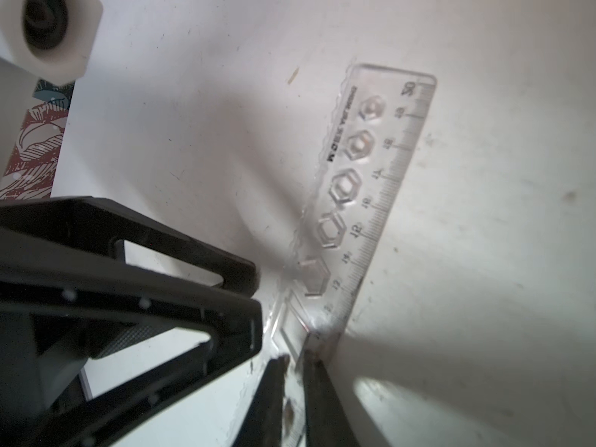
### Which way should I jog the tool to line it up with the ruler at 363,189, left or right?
right

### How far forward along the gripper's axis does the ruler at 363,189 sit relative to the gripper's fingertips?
2.5 cm

